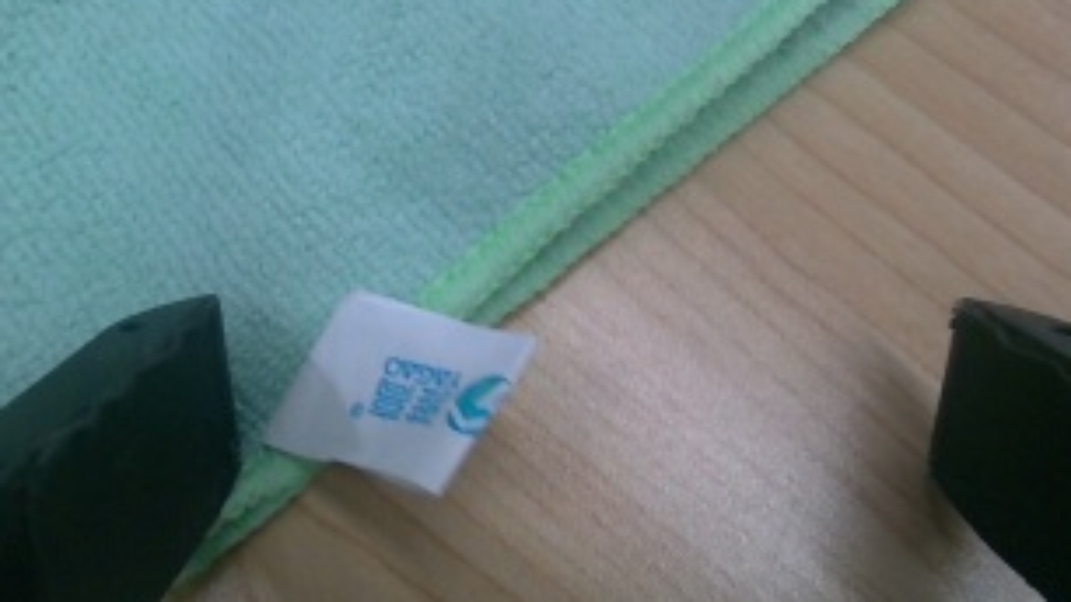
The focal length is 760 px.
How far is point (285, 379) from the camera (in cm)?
10.2
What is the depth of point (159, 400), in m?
0.070
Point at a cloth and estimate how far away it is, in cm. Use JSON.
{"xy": [281, 85], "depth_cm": 12.0}
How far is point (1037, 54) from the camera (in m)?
0.121
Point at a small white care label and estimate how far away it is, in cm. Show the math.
Pixel: (407, 376)
Opposite edges: (305, 364), (487, 416)
Apparent size = √((487 - 305)² + (416 - 364)²) = 189 px
True size ≈ 2.5 cm
Depth = focal length × true size / apparent size = 760 × 2.5 / 189 = 10.1 cm
